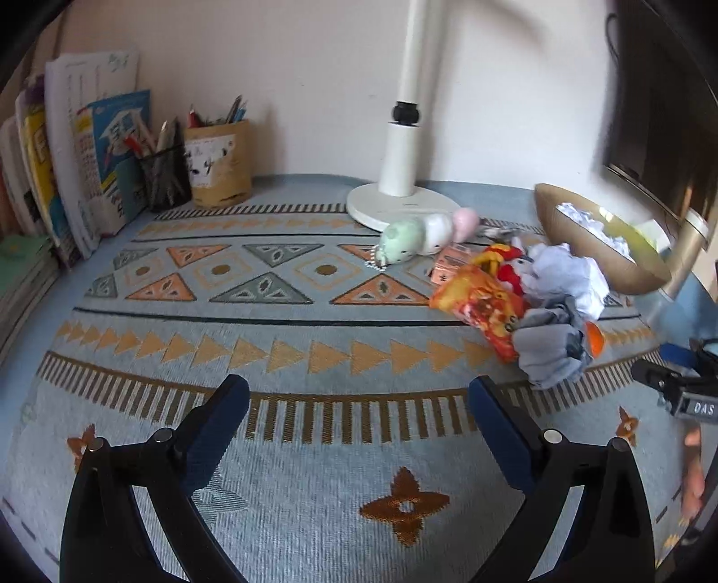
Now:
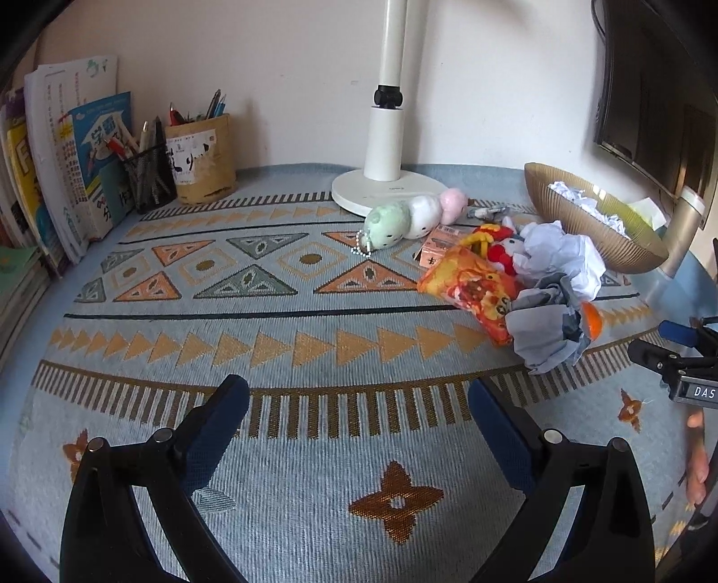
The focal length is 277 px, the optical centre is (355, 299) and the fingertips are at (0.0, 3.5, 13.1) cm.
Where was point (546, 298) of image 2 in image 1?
[552, 317]
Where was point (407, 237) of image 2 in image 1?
[420, 253]
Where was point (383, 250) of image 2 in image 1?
[396, 264]
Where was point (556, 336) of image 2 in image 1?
[559, 354]
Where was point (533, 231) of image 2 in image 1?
[542, 253]
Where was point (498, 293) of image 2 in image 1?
[506, 311]
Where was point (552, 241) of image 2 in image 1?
[559, 264]
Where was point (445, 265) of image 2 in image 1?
[457, 282]
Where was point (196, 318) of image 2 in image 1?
[211, 321]
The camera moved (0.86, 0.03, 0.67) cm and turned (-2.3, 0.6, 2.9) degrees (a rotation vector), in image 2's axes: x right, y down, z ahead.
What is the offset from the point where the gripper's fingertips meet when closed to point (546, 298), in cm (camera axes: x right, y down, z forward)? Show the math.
Match in image 1: (552, 317)
Lens distortion: too large to triangulate
Depth ~ 13.7 cm
Right of the camera ~ 11.4 cm
Down from the camera ~ -0.1 cm
From the fingertips = (right, down, depth) - fingertips = (11.4, -0.1, 13.7) - (0.0, 3.5, 13.1) = (11.4, -3.6, 0.6) cm
Between the fingers? no
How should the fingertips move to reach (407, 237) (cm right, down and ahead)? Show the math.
Match in image 1: (420, 253)
Lens distortion: small
Corrected for the turn = (420, 253) rotated by (2.3, -0.6, -2.9) degrees = (415, 238)
Shift in x = 415 - 407 = 8 px, too small to triangulate
Depth ~ 24.0 cm
Right of the camera ~ 4.6 cm
Down from the camera ~ -5.6 cm
From the fingertips = (right, down, depth) - fingertips = (4.6, -5.6, 24.0) - (0.0, 3.5, 13.1) = (4.6, -9.1, 10.9) cm
Between the fingers? no
